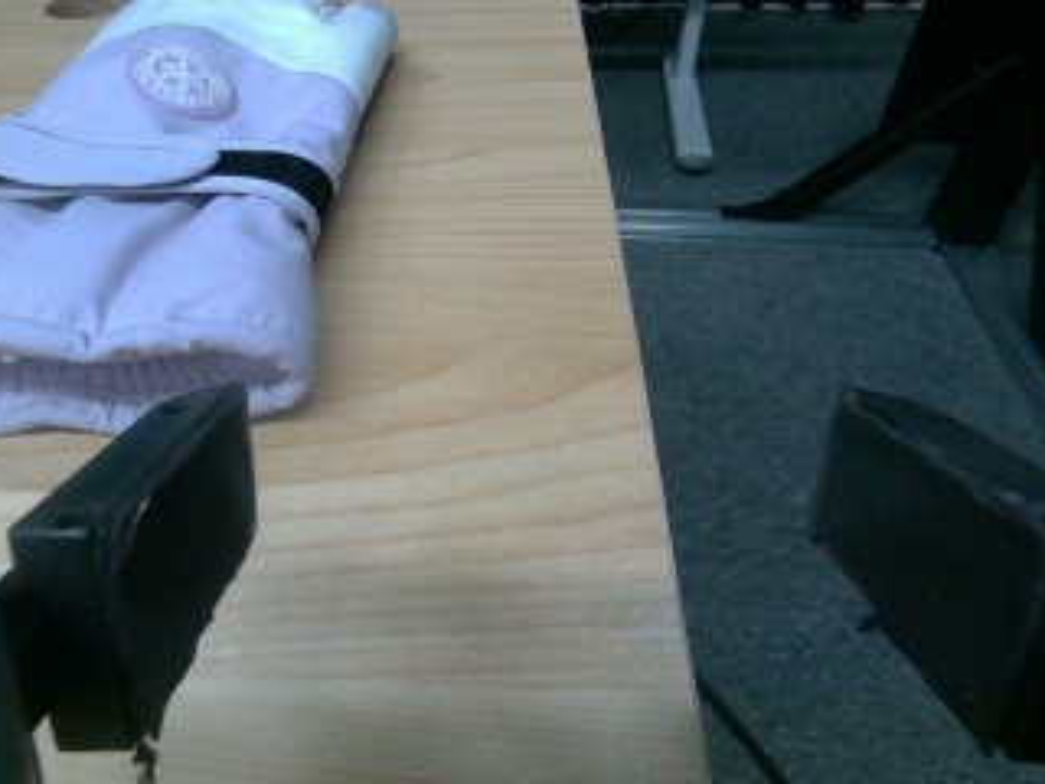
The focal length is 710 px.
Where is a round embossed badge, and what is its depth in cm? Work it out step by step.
Location: (177, 76)
Endpoints: (132, 55), (229, 104)
Size in pixels = sqrt((229 - 132)**2 + (104 - 55)**2) = 109 px
True size ~ 3.1 cm
Distance = focal length * true size / size in pixels = 710 * 3.1 / 109 = 20.2 cm
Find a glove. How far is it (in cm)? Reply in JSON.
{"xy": [86, 285], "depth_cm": 14.9}
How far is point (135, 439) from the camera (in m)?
0.079
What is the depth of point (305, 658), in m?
0.123
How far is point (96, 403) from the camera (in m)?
0.157
